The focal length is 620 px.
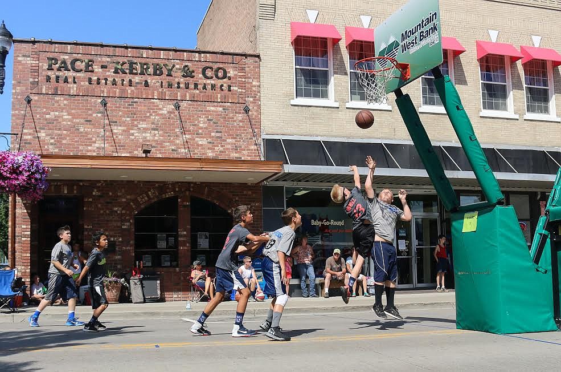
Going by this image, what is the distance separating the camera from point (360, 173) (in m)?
18.2

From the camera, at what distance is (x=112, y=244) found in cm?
1730

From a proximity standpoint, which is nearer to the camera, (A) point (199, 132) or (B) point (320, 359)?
(B) point (320, 359)

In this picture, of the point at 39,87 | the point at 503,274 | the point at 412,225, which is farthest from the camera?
the point at 412,225

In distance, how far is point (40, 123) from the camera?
55.8ft

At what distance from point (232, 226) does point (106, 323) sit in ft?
22.2

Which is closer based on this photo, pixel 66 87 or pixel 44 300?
pixel 44 300

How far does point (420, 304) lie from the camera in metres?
15.1

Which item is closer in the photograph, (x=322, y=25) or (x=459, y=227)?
(x=459, y=227)

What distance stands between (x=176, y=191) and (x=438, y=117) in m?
8.93

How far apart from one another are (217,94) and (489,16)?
1012 centimetres

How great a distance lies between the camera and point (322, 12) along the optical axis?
776 inches

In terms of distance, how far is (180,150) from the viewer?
58.8ft

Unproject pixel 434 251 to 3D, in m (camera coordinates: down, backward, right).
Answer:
(2.14, -20.30, 5.05)

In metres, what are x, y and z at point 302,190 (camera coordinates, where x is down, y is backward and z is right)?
(0.15, -19.00, 0.68)

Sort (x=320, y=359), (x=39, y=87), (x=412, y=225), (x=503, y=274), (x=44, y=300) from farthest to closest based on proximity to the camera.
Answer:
(x=412, y=225) → (x=39, y=87) → (x=44, y=300) → (x=503, y=274) → (x=320, y=359)

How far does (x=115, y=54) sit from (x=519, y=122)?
1358 cm

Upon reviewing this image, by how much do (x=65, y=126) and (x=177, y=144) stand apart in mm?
3132

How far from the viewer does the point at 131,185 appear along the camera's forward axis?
17.8 m

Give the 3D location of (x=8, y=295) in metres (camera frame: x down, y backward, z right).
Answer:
(2.53, -14.35, -6.32)

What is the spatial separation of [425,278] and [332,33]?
8.49 metres

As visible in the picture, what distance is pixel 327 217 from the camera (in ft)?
62.5

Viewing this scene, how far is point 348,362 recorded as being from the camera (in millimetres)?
6664
